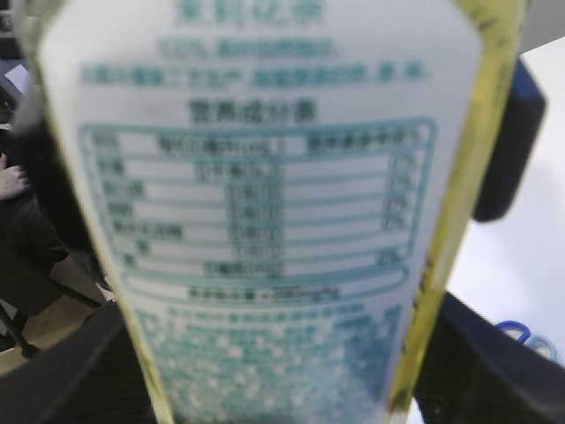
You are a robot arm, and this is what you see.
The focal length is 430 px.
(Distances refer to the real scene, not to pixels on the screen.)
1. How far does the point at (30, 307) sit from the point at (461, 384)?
Around 1969 millimetres.
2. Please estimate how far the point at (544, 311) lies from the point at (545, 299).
Around 13 millimetres.
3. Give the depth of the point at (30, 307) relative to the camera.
Around 1714 millimetres.
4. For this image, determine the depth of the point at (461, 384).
Around 85 millimetres.
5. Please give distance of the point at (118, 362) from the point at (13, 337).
Around 2242 millimetres.
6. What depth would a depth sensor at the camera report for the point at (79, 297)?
Around 1872 millimetres.
